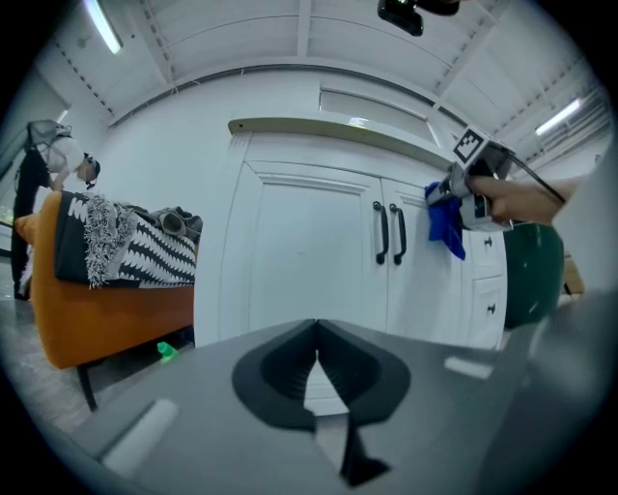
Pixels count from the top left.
Is point (x=225, y=255) less than 0.1 m out from the lens?
a) No
b) Yes
Answer: a
From this vantage point, how far off is the cloth near (x=443, y=223)?
a) 0.049 m
b) 0.225 m
c) 0.105 m
Answer: b
I'd like to know the distance between point (x=398, y=221) and the cabinet doors near (x=310, y=252).
a) 0.098 m
b) 0.185 m
Answer: b
Estimate the distance between the camera and the cabinet doors near (x=310, y=252).
a) 0.916 m
b) 0.237 m
c) 0.466 m
Answer: b
What's the camera's distance to point (x=430, y=177)?
a) 0.300 m
b) 0.203 m
Answer: a
Which is the more faraway one, point (x=209, y=154) or point (x=216, y=254)?
a) point (x=209, y=154)
b) point (x=216, y=254)
Answer: a
In terms of depth, which comes first from the camera: point (x=242, y=310) or point (x=398, y=221)?
a) point (x=242, y=310)
b) point (x=398, y=221)
Answer: a
